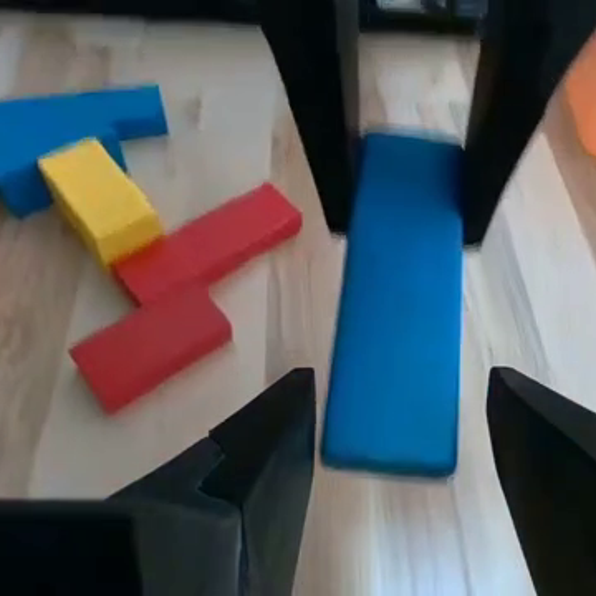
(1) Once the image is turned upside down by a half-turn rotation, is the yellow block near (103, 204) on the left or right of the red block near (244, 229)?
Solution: right
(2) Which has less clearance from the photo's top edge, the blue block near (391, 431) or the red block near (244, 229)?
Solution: the red block
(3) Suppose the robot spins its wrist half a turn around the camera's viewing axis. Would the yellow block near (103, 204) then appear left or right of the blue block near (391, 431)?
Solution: right
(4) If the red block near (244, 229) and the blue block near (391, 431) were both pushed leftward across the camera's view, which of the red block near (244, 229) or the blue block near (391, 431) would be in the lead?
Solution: the red block
